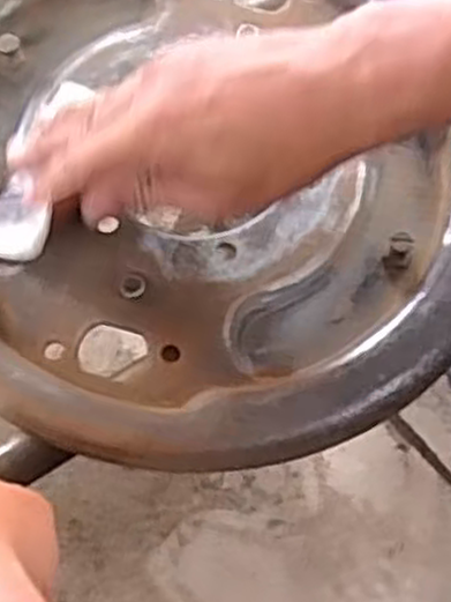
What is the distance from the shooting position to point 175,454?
365 mm

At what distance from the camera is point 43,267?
0.40 metres

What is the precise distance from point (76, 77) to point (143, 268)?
0.367ft

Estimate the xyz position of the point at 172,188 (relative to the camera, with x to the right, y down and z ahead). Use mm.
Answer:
(-22, -46, 363)

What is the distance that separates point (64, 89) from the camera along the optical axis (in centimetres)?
43.9

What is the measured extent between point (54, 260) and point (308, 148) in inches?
5.17

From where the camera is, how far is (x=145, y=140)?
346mm

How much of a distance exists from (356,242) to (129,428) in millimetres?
140

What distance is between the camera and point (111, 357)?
1.283ft

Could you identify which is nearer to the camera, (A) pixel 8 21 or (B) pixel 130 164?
(B) pixel 130 164

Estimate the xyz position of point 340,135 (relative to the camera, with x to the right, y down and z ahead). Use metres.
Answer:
(0.044, -0.063, 0.340)

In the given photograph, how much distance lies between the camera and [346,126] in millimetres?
338

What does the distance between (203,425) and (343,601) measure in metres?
0.38

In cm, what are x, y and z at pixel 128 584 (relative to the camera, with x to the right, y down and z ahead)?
(-7.3, 21.3, 68.2)

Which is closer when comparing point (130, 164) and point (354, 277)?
point (130, 164)

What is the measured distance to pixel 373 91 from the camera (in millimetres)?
332

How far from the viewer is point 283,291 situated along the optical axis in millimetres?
407

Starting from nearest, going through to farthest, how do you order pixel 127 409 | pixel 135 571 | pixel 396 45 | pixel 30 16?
1. pixel 396 45
2. pixel 127 409
3. pixel 30 16
4. pixel 135 571

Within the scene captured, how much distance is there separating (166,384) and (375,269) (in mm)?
111

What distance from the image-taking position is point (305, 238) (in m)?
0.42

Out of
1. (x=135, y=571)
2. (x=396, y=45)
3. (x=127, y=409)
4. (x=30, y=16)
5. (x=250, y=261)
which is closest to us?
(x=396, y=45)

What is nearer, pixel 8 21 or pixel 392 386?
pixel 392 386

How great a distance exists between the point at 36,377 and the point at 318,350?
12.3cm
